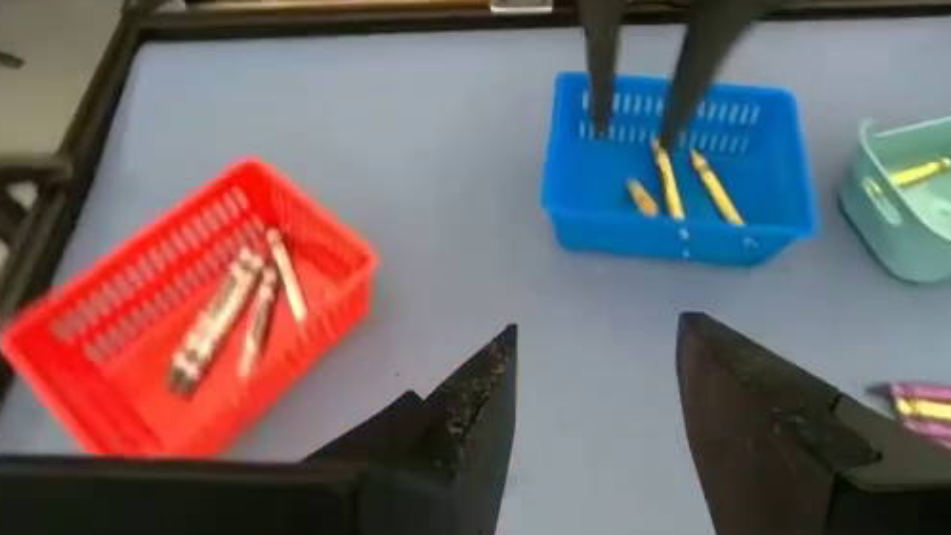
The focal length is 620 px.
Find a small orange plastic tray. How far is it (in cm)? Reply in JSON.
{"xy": [90, 342], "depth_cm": 32.9}
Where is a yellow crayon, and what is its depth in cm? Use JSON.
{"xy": [701, 165], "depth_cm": 41.6}
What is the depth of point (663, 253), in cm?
37.9
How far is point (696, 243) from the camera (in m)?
0.36
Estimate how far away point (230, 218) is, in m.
0.36
